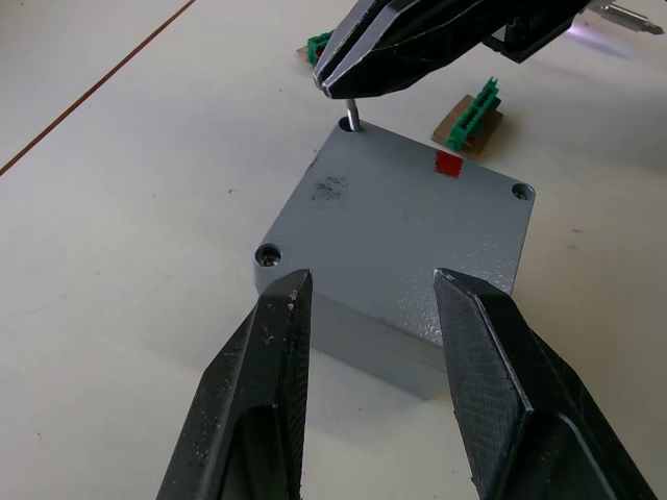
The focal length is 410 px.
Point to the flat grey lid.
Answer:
(402, 224)

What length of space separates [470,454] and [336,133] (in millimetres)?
113

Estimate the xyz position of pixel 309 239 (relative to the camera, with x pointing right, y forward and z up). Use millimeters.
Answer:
(-8, 130, 3)

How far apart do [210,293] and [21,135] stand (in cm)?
13.5

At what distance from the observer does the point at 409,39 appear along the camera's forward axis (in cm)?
12.4

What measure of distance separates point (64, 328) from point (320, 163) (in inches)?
4.80

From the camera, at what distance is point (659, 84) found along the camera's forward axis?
0.273 m

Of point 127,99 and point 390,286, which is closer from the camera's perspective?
point 390,286

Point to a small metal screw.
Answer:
(354, 113)

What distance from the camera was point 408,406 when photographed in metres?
0.157

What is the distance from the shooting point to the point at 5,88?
220mm

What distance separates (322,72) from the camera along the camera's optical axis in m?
0.142

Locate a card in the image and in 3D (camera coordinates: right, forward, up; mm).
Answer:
(474, 113), at (77, 223, 75)

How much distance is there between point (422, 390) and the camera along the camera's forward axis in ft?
0.500

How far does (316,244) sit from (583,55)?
27.0cm

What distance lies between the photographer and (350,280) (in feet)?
0.405

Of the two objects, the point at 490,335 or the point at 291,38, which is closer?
the point at 490,335

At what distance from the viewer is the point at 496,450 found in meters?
0.065

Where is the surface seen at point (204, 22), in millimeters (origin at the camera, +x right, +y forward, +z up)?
(-84, 263, 148)
